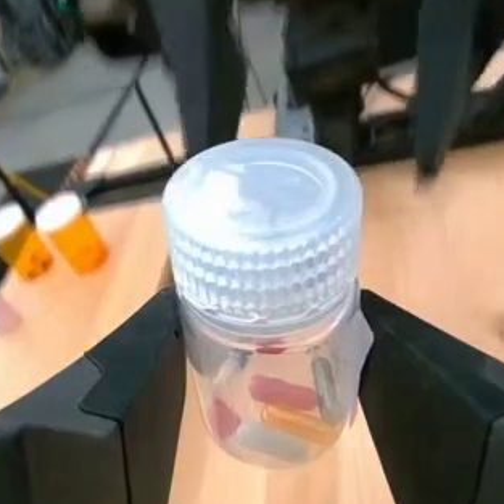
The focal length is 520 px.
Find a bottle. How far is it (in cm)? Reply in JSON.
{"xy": [264, 195], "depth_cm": 7.7}
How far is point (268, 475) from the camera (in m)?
0.344
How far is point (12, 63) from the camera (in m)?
4.486
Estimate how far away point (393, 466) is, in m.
0.084
